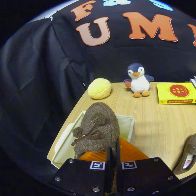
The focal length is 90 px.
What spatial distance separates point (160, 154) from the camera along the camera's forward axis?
8.31 inches

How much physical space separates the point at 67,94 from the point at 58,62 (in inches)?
16.17

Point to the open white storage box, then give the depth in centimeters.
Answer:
[127,124], 25.4 centimeters

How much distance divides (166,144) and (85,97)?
24.32 inches

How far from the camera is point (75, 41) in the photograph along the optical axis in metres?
0.68

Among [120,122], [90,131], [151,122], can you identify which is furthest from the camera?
[151,122]

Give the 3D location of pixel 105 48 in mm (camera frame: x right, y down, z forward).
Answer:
(42, -470, 640)

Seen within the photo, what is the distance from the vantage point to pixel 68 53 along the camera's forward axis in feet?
2.63

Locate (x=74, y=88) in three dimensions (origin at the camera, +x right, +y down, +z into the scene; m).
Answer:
(-0.263, -0.122, 0.989)

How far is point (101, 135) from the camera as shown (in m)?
0.12

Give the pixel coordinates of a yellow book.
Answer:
(177, 93)

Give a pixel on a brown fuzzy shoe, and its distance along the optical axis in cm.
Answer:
[97, 128], 13.0 cm

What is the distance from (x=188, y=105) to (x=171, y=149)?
0.32m

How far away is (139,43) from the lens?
47.4cm

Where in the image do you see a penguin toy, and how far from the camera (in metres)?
(138,80), 0.469 metres

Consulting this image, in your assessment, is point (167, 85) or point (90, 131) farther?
point (167, 85)

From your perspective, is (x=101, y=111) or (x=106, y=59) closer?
(x=101, y=111)

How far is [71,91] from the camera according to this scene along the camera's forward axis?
980 mm

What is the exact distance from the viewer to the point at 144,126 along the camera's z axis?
1.141ft

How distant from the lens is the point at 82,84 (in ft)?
3.39

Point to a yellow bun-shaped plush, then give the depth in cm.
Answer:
(99, 88), 54.3 cm

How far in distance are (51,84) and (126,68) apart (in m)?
0.75
